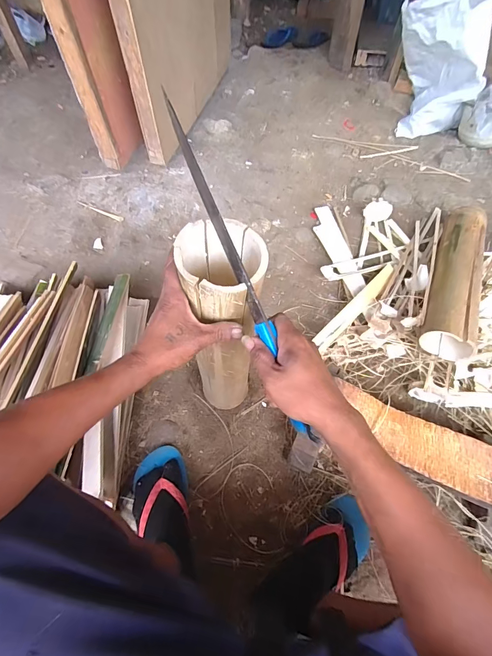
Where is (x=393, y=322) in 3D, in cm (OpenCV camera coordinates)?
(37.0, -1.3, 87.1)

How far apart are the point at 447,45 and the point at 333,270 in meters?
0.779

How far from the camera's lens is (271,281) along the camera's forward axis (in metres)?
0.987

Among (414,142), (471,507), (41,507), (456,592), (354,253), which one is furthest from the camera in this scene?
(414,142)

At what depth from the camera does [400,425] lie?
0.684 metres

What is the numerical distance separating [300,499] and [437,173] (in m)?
1.132

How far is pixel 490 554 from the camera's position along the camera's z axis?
660 millimetres

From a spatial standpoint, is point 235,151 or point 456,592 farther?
point 235,151

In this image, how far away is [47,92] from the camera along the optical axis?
1430 millimetres

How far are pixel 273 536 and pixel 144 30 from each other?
1.154 m

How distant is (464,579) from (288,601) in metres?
0.484

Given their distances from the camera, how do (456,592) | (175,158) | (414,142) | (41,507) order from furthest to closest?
(414,142), (175,158), (41,507), (456,592)

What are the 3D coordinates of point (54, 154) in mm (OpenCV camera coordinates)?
(-655, -593, 1185)

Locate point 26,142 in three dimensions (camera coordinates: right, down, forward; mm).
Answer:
(-774, -654, 1224)

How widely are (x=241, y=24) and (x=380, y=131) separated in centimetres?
107.7

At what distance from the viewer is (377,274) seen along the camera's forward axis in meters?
0.977

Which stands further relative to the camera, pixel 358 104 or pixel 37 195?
pixel 358 104

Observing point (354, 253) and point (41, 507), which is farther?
point (354, 253)

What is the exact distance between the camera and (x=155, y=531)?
635 millimetres

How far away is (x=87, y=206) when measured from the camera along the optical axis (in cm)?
106.4

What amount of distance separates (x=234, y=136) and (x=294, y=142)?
0.715 ft

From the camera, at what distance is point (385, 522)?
0.930 feet

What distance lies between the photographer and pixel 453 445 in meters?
0.672
